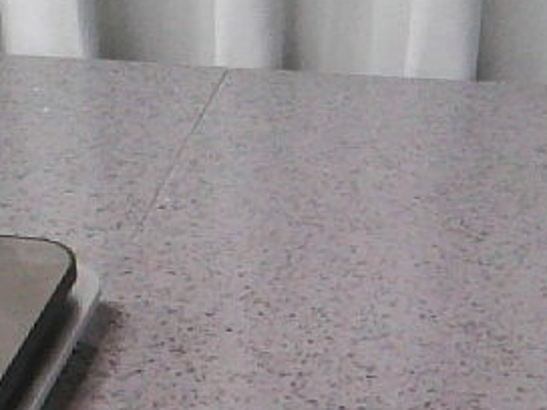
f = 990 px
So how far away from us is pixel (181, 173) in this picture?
Somewhere near 537 mm.
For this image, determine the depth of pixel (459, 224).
That's 490 mm.
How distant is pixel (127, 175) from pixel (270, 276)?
The distance is about 129 mm.
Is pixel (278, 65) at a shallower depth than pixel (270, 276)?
nope
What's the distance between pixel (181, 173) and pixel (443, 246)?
They're about 151 mm apart.
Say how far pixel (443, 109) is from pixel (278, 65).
About 136 mm, straight-line.
